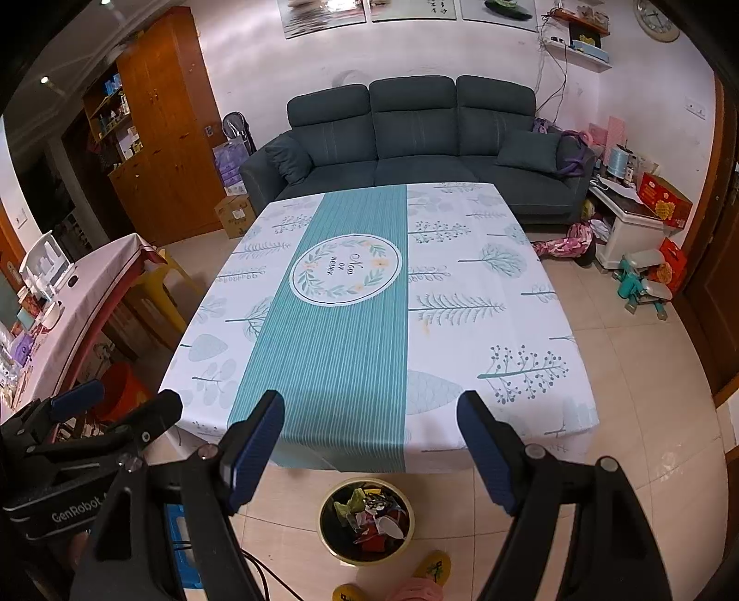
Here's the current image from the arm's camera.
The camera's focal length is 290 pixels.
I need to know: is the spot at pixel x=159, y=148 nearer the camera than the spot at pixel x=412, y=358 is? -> No.
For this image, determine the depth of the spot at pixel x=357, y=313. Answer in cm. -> 41
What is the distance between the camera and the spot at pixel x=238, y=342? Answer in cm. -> 41
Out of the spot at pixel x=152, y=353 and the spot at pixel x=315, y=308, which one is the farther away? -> spot at pixel x=152, y=353
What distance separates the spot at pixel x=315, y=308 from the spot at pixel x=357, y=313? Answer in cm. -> 7
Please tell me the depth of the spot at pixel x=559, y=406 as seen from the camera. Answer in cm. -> 27
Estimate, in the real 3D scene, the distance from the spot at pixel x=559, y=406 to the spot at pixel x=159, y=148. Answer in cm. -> 276
